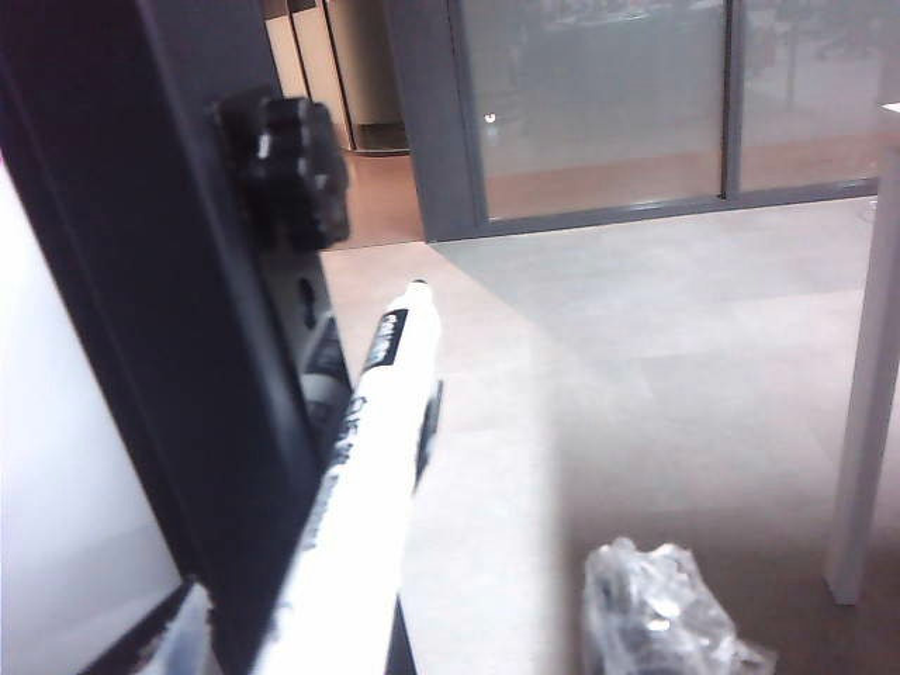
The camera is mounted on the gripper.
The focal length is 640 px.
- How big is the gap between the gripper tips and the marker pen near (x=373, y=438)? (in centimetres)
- 2.4 centimeters
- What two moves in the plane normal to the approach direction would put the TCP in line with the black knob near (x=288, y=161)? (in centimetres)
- left 1.5 centimeters, then up 5.6 centimeters
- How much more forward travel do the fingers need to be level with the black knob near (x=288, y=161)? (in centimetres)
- 2.5 centimeters
